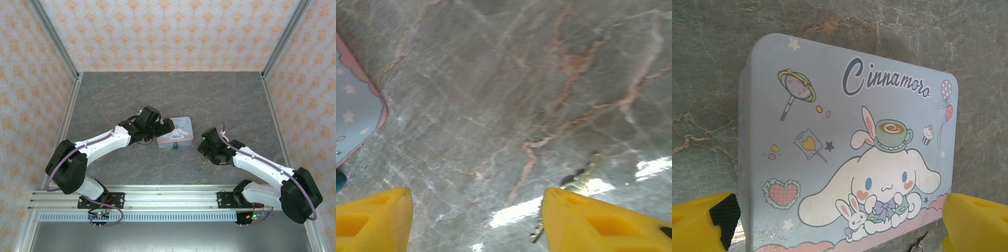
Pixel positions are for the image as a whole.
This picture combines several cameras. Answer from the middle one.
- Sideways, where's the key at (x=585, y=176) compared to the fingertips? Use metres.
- 0.051 metres to the right
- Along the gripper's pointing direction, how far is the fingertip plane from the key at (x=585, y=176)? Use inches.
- 1.0 inches
